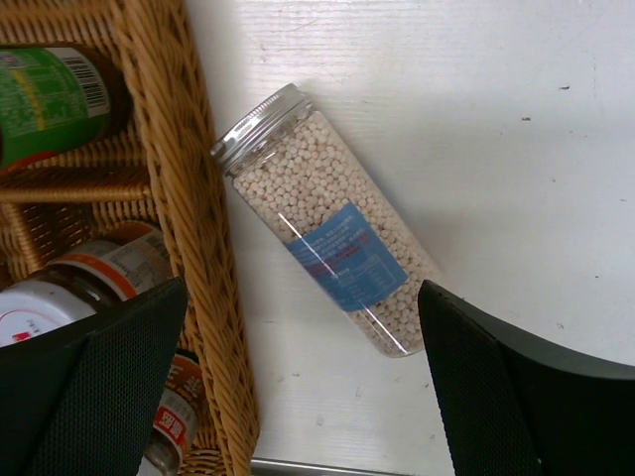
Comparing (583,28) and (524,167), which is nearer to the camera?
(583,28)

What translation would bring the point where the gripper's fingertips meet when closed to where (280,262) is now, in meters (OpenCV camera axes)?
(-0.019, -0.004, 0.115)

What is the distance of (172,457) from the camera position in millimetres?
242

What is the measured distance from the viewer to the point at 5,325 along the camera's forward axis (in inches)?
7.17

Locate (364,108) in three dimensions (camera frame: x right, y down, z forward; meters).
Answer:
(0.026, -0.075, 0.214)

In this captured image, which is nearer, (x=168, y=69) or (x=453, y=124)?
(x=168, y=69)

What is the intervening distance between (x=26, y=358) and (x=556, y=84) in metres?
0.24

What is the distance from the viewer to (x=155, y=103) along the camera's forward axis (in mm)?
166

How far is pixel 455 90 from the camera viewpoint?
204 millimetres

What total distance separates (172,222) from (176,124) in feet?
0.16

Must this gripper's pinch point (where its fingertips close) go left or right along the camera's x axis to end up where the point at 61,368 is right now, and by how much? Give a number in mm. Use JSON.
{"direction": "left", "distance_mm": 45}

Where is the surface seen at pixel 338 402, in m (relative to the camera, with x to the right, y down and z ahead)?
(0.017, 0.128, 0.312)

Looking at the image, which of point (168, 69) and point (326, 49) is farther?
point (326, 49)

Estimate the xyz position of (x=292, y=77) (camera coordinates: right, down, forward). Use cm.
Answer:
(-1.4, -9.1, 21.3)

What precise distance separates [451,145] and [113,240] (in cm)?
20.1

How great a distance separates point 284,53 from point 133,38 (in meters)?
0.08

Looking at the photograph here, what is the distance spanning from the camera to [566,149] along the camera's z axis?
20.8cm

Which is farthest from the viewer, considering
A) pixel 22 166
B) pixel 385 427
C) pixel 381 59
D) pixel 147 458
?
pixel 385 427

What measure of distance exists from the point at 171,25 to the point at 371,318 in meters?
0.18

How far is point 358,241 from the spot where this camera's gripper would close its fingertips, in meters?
0.05

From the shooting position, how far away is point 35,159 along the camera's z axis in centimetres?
17.6

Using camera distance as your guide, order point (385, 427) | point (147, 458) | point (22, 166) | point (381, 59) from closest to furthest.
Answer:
point (22, 166)
point (381, 59)
point (147, 458)
point (385, 427)

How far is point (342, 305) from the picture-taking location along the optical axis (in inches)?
8.23

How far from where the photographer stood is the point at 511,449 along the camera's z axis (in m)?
0.08

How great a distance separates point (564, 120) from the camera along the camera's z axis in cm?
20.2

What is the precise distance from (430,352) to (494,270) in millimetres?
135

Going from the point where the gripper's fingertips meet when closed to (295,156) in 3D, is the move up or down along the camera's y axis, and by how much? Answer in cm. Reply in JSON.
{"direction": "up", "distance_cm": 5.8}
